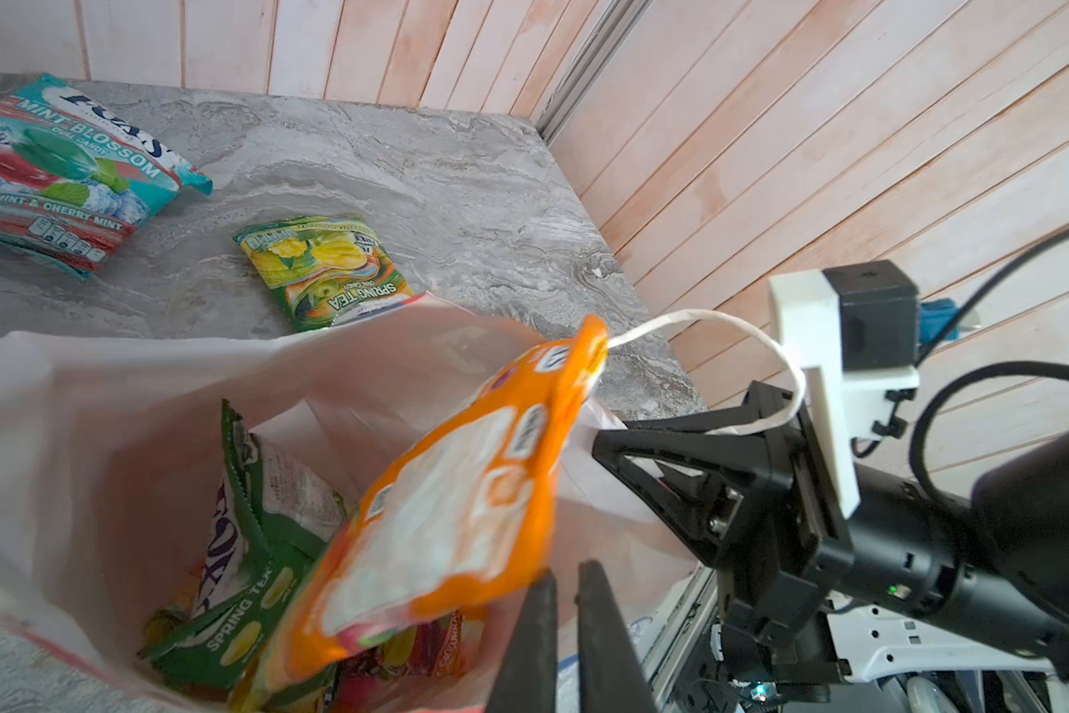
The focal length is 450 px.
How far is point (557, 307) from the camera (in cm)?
65.1
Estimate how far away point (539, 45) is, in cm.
71.8
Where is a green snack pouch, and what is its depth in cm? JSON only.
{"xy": [321, 261], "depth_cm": 43.4}
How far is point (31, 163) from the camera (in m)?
0.33
